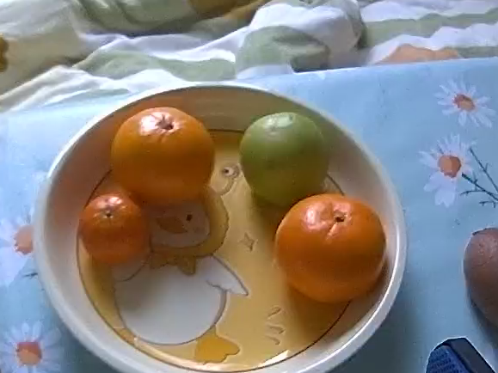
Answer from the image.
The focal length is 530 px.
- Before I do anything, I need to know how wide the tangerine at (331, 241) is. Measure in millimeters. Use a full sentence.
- The width across the tangerine at (331, 241) works out to 55 millimeters.
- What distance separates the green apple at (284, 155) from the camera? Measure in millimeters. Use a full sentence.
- The distance from the camera to the green apple at (284, 155) is 283 millimeters.
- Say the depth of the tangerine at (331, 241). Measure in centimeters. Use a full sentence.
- Seen from the camera, the tangerine at (331, 241) lies at a depth of 24.6 centimeters.
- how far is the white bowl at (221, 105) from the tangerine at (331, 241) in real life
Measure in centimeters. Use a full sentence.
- From the tangerine at (331, 241) to the white bowl at (221, 105) it is 13.0 centimeters.
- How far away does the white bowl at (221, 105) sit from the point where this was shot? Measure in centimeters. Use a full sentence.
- From the viewpoint of this photo, the white bowl at (221, 105) is 33.8 centimeters away.
